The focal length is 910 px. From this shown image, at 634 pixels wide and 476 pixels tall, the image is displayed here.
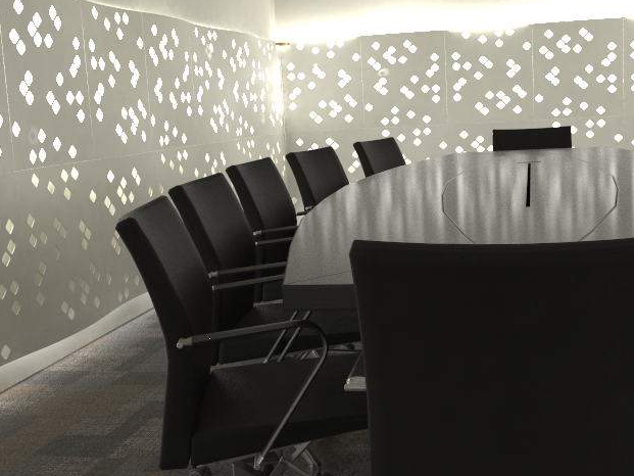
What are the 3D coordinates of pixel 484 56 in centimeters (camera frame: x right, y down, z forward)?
(116, -126, 624)

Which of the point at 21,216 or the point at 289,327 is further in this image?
the point at 21,216

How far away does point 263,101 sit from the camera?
241 inches

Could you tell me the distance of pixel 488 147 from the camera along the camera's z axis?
254 inches

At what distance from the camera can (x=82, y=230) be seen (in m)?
3.78

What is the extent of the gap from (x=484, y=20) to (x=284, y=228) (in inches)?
158

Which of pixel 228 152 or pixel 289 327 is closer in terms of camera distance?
pixel 289 327

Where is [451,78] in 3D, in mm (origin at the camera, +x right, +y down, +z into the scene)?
(943, -1117, 6302)

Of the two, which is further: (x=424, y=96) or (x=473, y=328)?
(x=424, y=96)

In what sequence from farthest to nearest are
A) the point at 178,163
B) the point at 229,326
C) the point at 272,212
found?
the point at 178,163 > the point at 272,212 > the point at 229,326

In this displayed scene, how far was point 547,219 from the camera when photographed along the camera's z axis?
1954mm

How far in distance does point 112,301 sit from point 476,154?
1835 millimetres

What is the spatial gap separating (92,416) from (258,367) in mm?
1127

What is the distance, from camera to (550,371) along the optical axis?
3.63 feet

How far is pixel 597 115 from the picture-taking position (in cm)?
613

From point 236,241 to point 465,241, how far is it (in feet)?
2.99

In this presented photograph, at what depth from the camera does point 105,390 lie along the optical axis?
3.13 meters

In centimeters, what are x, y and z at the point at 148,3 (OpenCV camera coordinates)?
(-83, -115, 448)

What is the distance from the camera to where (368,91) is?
645cm

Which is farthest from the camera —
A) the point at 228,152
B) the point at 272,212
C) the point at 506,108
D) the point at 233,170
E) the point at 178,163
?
the point at 506,108

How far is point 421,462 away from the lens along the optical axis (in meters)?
1.19

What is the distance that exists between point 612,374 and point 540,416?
0.10m

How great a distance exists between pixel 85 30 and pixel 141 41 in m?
0.68
